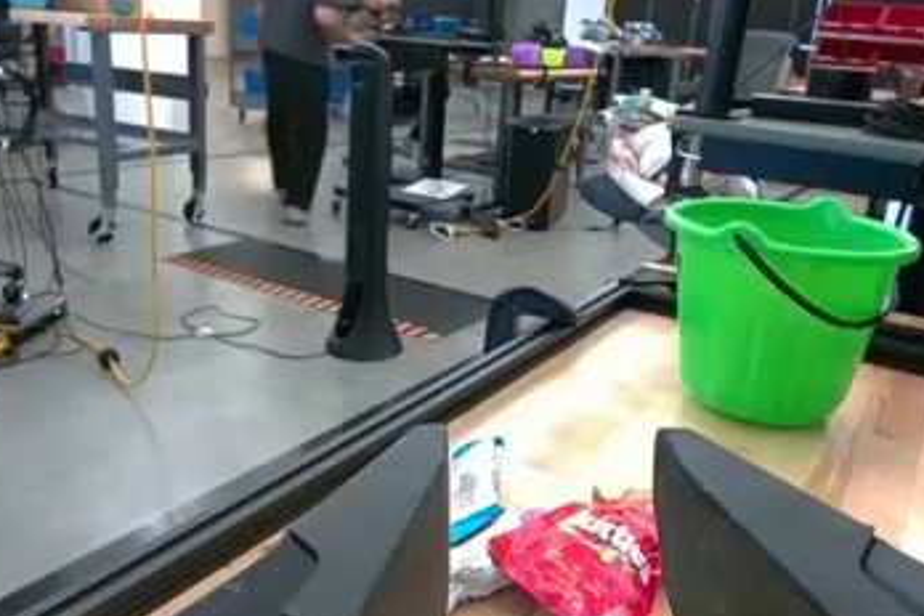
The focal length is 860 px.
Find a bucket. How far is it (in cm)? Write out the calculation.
Pixel: (784, 264)
Edge pixels: (677, 314), (884, 310)
Apparent size = √((884 − 677)² + (314 − 310)²) = 207 px
Real size ≈ 13.1 cm
Distance = focal length × real size / apparent size = 860 × 13.1 / 207 = 54.4 cm
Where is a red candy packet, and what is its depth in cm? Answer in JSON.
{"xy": [580, 556], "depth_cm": 38.2}
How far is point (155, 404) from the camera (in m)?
2.480
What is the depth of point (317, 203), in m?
4.860
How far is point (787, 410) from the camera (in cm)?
57.3
